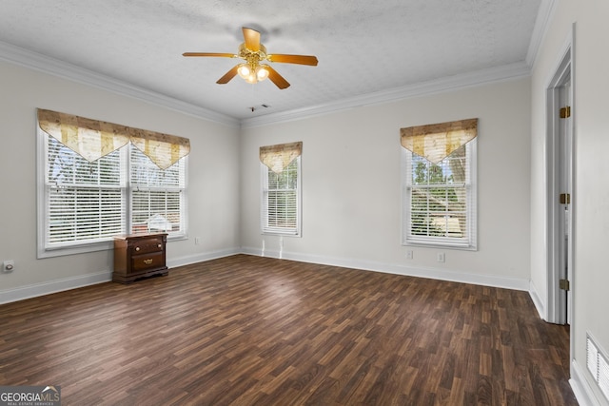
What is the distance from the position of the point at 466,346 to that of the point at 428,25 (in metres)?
3.03

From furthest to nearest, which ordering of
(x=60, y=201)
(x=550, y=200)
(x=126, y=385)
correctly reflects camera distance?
(x=60, y=201)
(x=550, y=200)
(x=126, y=385)

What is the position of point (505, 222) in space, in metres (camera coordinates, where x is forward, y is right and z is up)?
(4.09, 2.71, -0.27)

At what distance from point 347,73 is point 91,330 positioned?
4197 millimetres

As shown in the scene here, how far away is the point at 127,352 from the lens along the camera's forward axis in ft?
7.77

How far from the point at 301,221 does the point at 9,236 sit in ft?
13.5

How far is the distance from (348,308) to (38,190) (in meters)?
4.04

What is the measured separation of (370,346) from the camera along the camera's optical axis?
8.11 ft

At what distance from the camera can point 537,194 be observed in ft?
11.4

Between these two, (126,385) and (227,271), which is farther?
(227,271)

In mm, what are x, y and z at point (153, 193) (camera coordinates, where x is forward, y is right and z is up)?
(5125, -2542, 160)

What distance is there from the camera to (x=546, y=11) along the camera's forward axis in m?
2.75

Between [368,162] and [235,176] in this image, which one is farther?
[235,176]

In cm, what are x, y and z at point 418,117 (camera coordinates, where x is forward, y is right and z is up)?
(471, 176, 133)

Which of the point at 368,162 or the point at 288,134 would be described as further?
the point at 288,134

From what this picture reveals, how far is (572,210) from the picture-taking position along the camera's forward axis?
81.7 inches

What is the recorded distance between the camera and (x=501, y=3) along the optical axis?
2.76 meters

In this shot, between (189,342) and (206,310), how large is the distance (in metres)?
0.75

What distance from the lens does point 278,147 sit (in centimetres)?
611

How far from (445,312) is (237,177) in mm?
4863

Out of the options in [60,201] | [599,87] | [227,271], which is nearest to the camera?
[599,87]

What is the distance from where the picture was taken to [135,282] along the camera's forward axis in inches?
173

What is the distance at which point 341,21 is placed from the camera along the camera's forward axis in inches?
119
